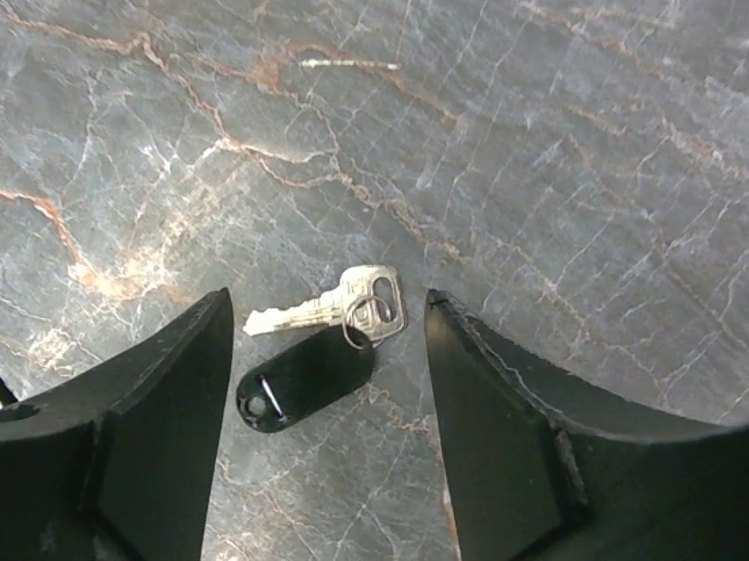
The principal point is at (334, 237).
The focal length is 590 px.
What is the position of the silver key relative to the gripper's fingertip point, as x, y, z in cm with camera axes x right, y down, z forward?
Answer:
[0.6, 0.5, 4.4]
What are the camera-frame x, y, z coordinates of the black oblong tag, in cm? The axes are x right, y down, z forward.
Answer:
[-0.5, 4.4, 19.1]
